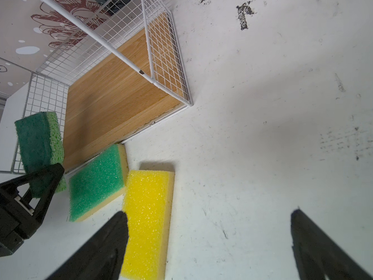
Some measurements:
Check the distance from my fingertips to the lighter green sponge at x=96, y=179. Tell me briefly.
=> Approximately 27.0 cm.
Check the distance from my fingertips to the yellow sponge at x=149, y=208. Tell me briefly.
=> Approximately 17.3 cm.
